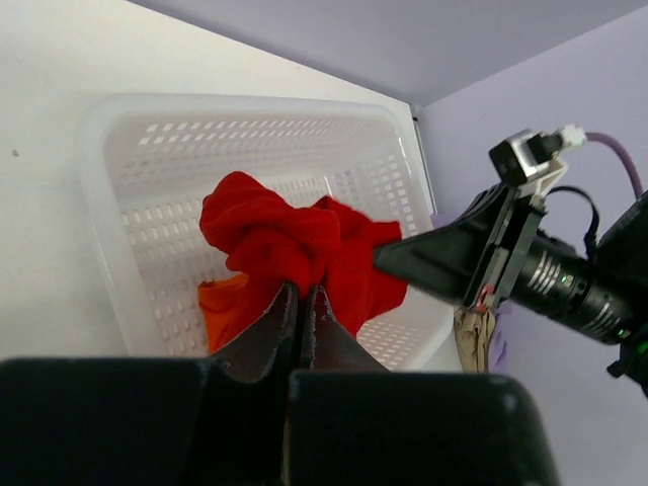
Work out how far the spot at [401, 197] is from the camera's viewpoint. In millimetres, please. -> About 465 mm
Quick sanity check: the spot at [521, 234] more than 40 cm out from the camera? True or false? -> False
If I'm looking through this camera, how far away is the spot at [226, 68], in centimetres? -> About 40.9 cm
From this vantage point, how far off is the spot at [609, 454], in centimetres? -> About 65.0 cm
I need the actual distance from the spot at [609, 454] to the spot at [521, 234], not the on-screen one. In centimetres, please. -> About 60.7 cm
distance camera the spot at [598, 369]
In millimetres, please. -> About 644 mm
